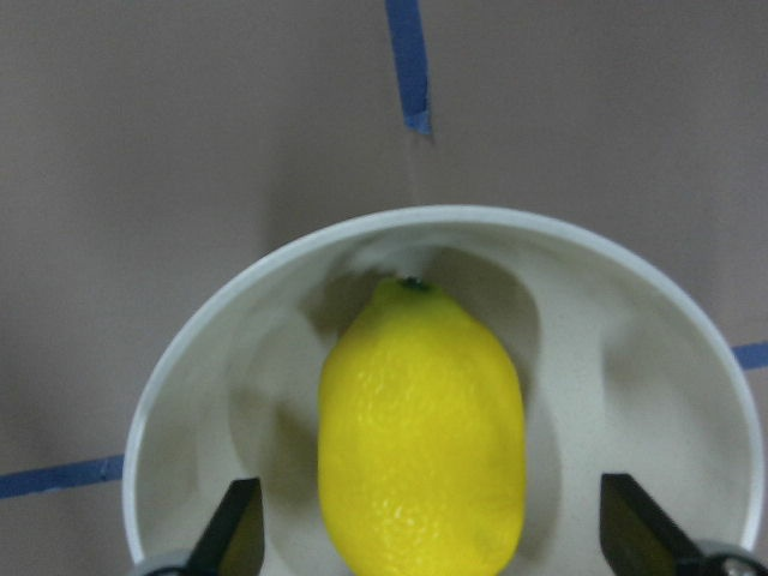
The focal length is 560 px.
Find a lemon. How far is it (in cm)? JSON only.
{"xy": [423, 441], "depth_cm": 14.3}
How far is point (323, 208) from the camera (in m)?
0.185
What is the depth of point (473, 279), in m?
0.190
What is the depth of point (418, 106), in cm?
17.7
